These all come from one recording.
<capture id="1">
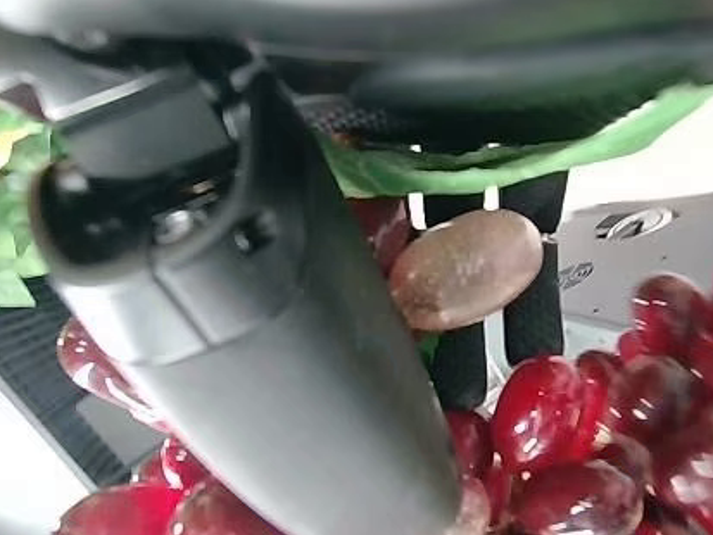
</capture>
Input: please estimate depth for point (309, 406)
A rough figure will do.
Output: 64 mm.
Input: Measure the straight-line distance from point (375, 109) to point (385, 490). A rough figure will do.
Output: 54 mm.
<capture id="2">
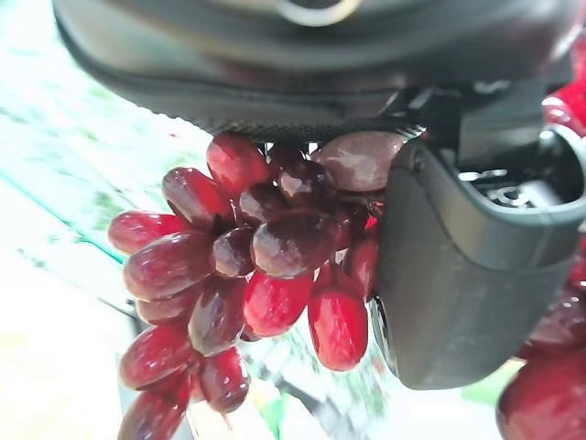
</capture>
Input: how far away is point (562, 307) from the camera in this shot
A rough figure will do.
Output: 90 mm.
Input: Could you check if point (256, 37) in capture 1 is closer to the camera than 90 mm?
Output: Yes.
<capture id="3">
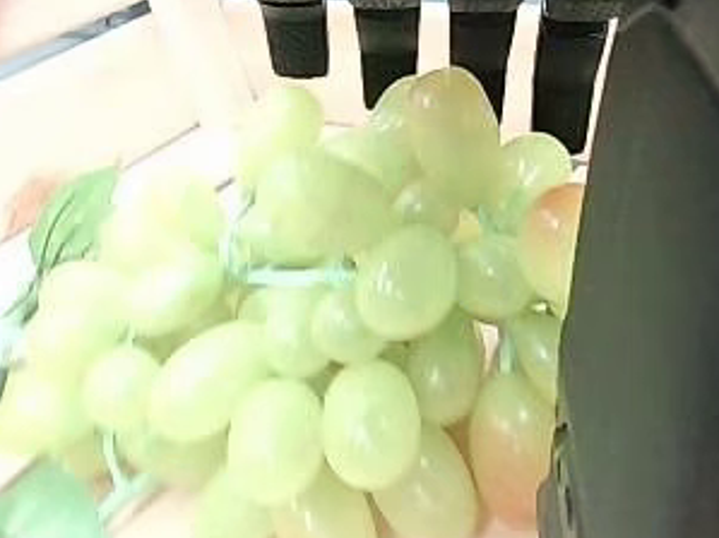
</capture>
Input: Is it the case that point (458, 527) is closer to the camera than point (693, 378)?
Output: No.
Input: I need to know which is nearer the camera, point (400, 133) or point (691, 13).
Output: Point (691, 13).
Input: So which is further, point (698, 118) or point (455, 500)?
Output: Point (455, 500).
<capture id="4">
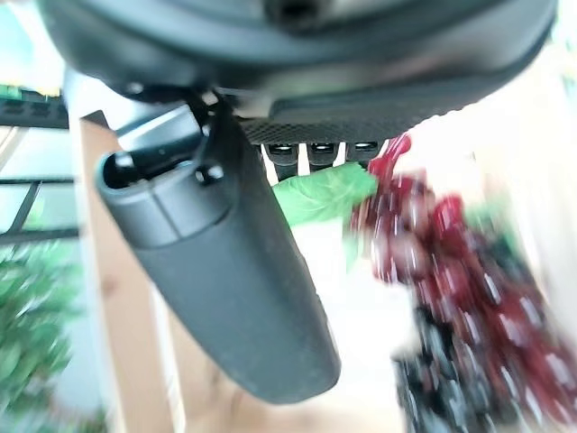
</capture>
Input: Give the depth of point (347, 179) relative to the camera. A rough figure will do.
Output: 148 mm.
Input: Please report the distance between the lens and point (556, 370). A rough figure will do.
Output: 172 mm.
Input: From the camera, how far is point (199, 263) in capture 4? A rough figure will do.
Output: 60 mm.
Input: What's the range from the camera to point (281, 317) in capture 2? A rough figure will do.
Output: 82 mm.
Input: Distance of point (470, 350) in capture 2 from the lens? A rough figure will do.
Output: 81 mm.
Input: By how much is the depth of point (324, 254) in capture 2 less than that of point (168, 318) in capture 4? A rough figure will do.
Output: 146 mm.
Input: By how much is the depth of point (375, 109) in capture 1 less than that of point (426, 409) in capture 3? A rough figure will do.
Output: 79 mm.
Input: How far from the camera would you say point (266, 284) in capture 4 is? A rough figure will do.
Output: 68 mm.
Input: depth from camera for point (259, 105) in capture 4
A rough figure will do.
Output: 58 mm.
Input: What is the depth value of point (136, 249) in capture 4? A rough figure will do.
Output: 58 mm.
